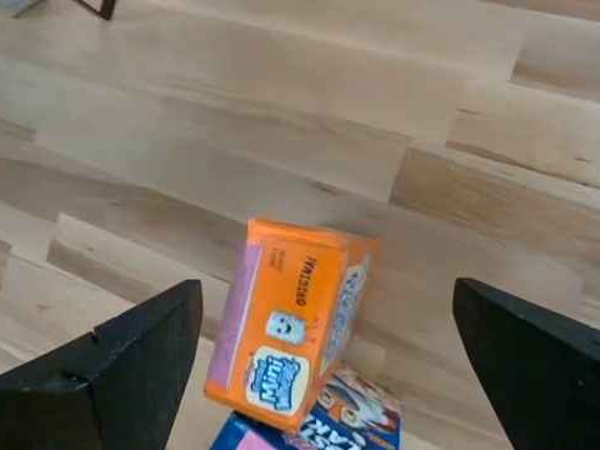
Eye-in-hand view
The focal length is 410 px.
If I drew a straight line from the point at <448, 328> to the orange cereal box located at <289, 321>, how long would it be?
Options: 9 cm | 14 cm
14 cm
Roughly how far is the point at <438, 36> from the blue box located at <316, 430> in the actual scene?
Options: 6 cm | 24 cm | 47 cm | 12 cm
24 cm
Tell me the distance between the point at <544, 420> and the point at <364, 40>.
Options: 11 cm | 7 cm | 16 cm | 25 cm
25 cm
